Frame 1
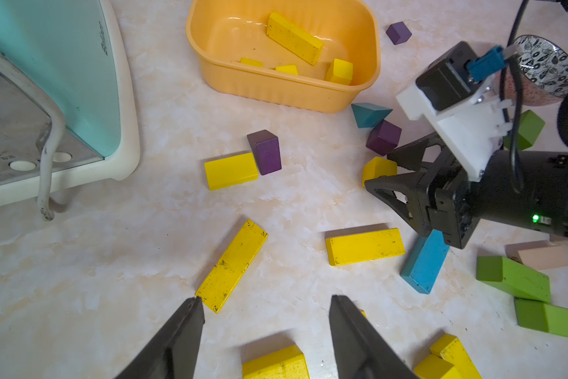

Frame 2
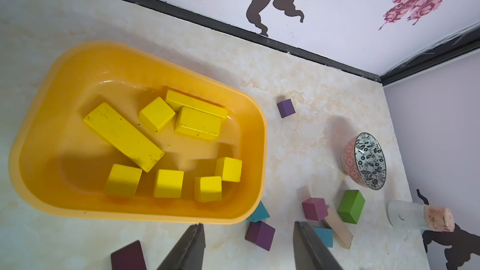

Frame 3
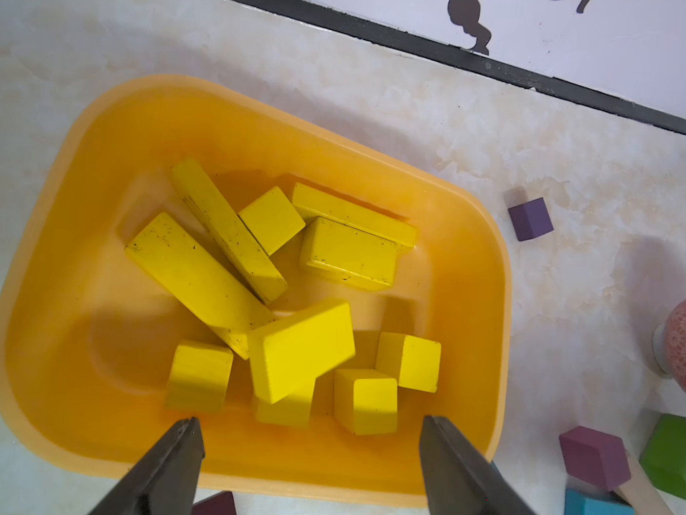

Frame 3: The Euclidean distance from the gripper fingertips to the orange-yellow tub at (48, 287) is 12 cm.
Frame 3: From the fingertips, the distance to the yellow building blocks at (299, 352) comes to 7 cm.
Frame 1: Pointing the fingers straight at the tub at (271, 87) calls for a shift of 1 cm right and 7 cm up.
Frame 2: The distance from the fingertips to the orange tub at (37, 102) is 21 cm.
